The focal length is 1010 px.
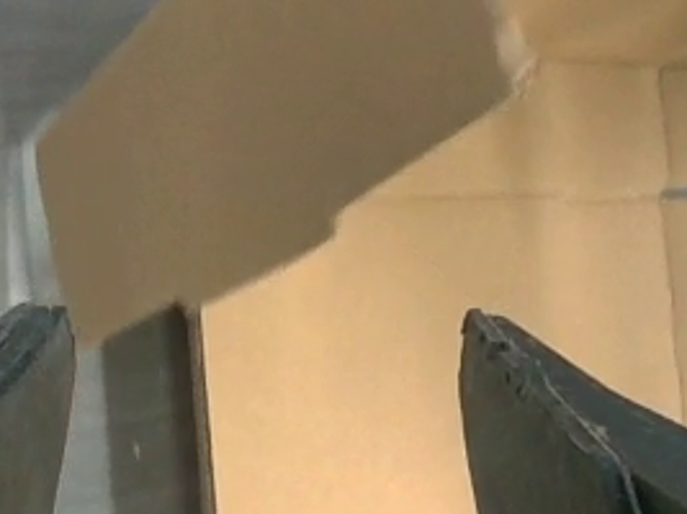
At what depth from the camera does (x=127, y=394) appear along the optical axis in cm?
30.2

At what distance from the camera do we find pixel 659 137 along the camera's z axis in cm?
48.1

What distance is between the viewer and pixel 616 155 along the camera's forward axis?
460 mm

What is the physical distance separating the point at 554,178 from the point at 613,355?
82mm

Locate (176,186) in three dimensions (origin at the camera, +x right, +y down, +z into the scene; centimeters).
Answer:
(-3.9, -1.6, 23.1)

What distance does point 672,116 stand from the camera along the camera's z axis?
48.2 cm

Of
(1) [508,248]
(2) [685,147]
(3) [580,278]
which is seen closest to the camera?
(1) [508,248]

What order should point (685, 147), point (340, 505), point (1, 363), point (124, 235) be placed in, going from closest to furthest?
point (1, 363) → point (124, 235) → point (340, 505) → point (685, 147)

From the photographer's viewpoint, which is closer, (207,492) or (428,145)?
(428,145)

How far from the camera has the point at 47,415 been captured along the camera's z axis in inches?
5.34

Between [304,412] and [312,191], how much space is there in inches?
6.28

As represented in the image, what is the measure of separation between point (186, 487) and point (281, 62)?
0.163 meters

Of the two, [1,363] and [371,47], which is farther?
[371,47]

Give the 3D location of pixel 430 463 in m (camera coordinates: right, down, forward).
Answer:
(0.031, 0.075, 0.374)

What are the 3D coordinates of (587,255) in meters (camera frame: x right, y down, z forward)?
(0.104, -0.001, 0.441)

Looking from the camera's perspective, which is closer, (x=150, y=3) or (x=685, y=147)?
(x=150, y=3)

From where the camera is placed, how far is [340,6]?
0.183 metres

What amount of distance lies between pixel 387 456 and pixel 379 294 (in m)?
0.057

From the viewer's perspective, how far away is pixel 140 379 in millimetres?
306

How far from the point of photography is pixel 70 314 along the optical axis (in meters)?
0.281

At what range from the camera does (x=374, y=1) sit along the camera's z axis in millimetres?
177

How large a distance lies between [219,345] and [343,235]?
2.51 inches

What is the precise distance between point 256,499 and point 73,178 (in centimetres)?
12.3
